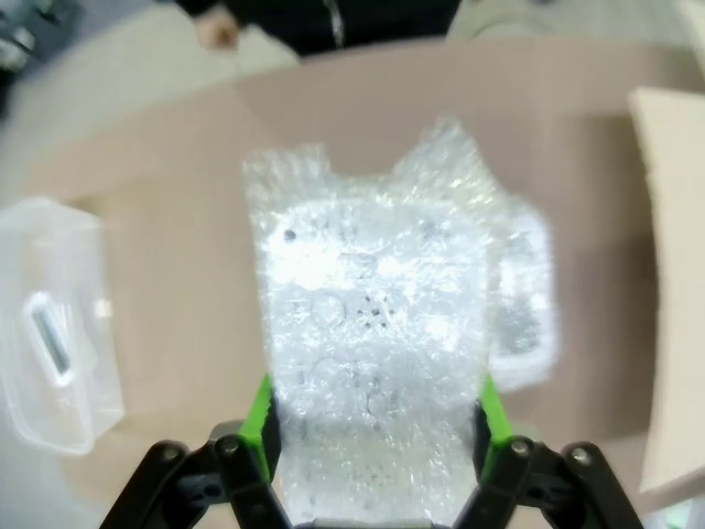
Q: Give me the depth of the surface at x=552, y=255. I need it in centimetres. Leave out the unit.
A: 37.3
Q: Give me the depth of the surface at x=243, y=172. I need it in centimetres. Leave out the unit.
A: 43.1
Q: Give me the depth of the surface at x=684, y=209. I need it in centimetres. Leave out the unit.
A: 23.8
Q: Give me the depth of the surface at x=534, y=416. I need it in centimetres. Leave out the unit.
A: 38.1
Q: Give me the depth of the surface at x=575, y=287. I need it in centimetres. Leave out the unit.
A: 36.9
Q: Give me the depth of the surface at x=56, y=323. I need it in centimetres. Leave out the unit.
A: 44.1
